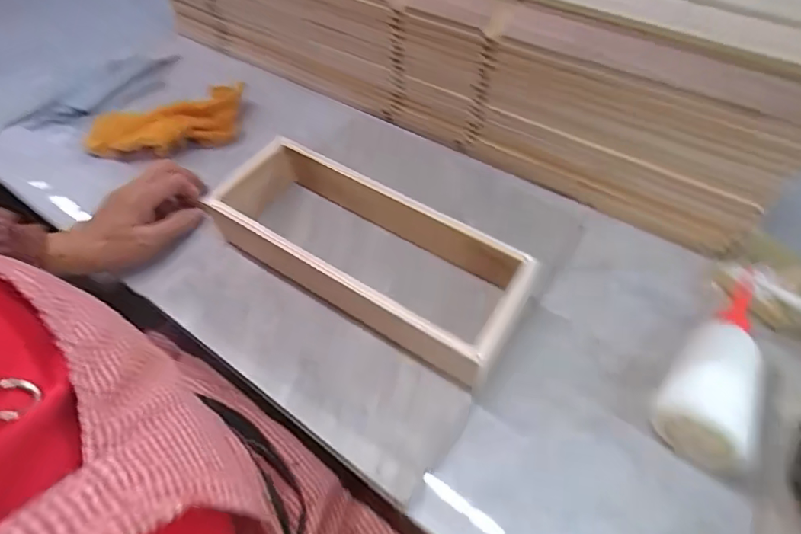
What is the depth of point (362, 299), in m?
0.41
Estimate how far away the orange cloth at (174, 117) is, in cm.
56.8
